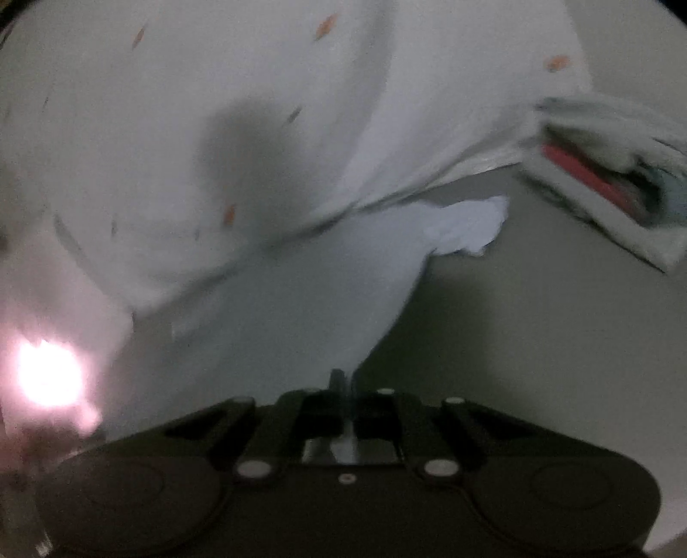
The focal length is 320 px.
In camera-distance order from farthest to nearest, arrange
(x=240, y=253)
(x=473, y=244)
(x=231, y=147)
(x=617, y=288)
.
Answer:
(x=240, y=253) > (x=231, y=147) > (x=473, y=244) > (x=617, y=288)

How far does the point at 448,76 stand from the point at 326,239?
0.468 m

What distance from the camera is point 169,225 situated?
2.558 feet

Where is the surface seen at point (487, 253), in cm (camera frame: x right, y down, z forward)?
(23.7, -7.5, 51.9)

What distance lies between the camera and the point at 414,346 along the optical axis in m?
0.439

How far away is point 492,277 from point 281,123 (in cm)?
51.3

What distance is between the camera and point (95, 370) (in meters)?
0.819

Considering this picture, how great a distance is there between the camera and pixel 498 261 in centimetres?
49.1

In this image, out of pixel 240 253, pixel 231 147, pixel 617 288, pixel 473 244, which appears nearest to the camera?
pixel 617 288

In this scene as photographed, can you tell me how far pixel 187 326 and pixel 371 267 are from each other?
0.547 m

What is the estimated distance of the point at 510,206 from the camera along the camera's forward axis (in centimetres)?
58.8

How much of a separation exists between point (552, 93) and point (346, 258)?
2.018ft

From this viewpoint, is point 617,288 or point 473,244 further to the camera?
point 473,244

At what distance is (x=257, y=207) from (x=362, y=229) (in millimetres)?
255

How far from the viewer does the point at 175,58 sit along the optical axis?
50.0 cm

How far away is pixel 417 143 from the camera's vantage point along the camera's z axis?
1.947ft

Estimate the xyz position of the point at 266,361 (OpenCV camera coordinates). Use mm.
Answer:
(-151, 116, 548)

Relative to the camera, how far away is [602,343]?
29.8 centimetres

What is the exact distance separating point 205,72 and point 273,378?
66.8cm

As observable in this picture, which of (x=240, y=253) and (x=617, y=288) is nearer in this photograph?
(x=617, y=288)

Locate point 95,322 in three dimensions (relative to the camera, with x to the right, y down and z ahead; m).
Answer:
(-0.888, 0.091, 0.844)

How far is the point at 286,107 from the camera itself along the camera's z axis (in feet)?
1.874
